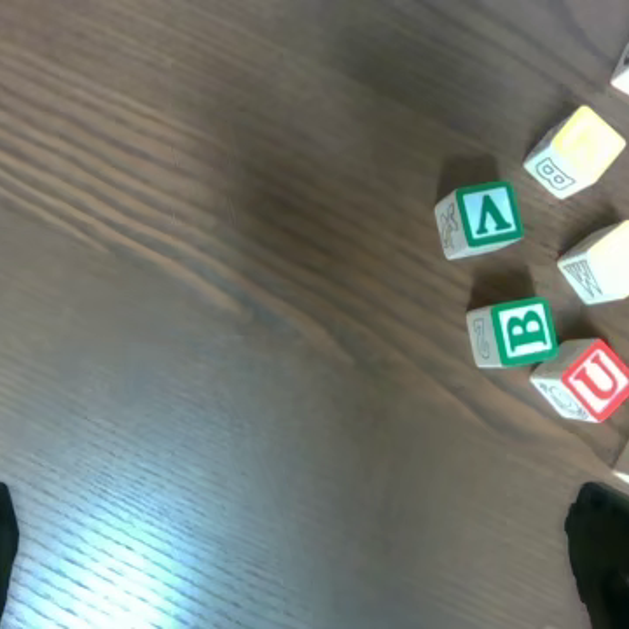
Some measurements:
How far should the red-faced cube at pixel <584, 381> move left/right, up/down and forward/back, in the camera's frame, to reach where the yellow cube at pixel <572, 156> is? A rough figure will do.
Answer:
0.00 metres to the left, then 0.11 metres up, then 0.01 metres forward
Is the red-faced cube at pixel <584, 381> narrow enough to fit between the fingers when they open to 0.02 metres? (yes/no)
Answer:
no
